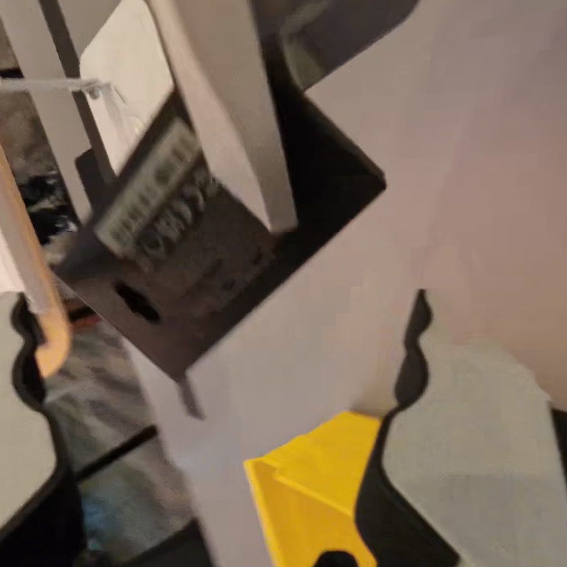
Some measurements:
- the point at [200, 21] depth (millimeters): 79
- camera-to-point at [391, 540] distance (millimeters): 67
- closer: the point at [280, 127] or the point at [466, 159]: point at [280, 127]
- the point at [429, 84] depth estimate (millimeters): 257
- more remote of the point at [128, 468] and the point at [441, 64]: point at [128, 468]
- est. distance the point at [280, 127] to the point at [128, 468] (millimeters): 4208
